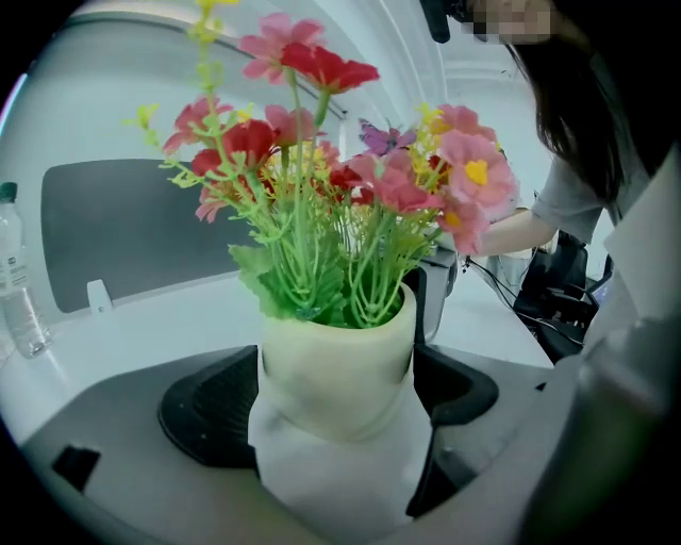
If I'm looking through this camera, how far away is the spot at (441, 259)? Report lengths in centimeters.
15.4 centimeters

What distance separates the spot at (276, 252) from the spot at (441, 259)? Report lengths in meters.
0.157 meters

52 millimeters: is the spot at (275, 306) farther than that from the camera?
Yes

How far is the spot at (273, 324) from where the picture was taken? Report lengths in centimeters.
8.6 centimeters

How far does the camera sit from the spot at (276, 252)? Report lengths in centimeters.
8.7 centimeters

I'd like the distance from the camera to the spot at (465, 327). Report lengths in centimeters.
20.1 centimeters

